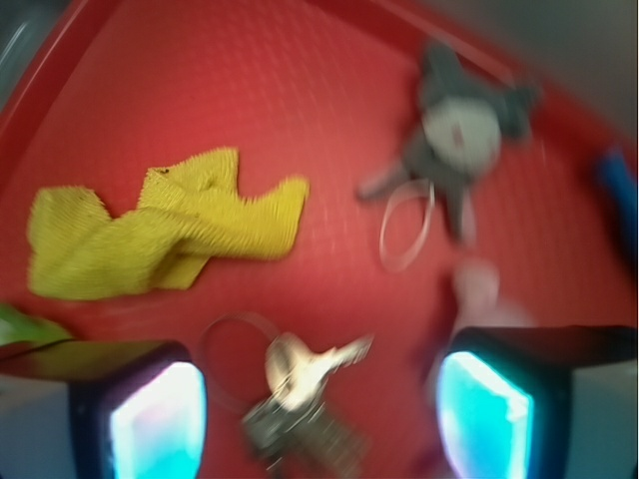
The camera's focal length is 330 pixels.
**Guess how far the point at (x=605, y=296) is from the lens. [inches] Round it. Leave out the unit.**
7

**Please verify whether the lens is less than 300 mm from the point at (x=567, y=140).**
yes

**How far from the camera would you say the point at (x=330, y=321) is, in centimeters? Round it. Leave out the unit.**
17

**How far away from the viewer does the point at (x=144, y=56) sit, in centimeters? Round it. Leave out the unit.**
18

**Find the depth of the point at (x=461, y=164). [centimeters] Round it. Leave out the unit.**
14

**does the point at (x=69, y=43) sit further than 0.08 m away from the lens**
yes

